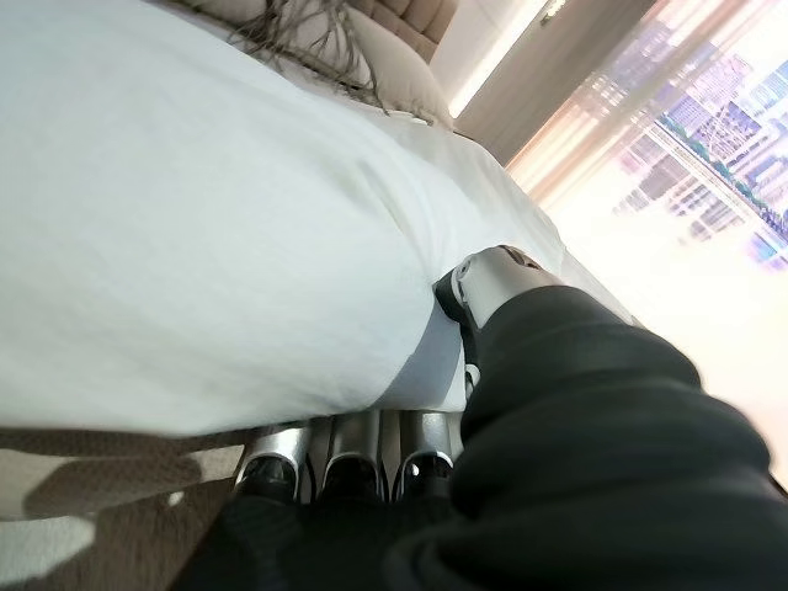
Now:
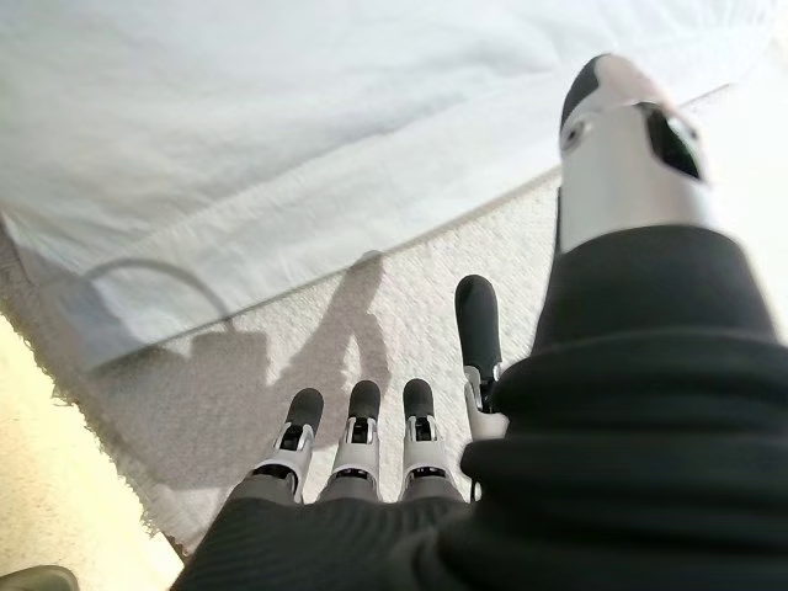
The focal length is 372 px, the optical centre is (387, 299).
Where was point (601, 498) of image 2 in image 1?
on the gripper
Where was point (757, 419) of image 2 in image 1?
on the gripper
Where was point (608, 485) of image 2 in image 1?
on the gripper
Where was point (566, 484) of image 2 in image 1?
on the gripper
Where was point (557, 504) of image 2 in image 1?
on the gripper
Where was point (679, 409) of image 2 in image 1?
on the gripper
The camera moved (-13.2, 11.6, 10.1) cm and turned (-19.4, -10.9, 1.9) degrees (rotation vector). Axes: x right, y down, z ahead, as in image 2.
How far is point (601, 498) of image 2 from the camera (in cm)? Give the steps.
Match in image 1: it moves with the camera, so can't triangulate
Depth ≈ 4.2 cm
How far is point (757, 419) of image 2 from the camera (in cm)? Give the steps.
Match in image 1: it moves with the camera, so can't triangulate
Depth ≈ 4.0 cm
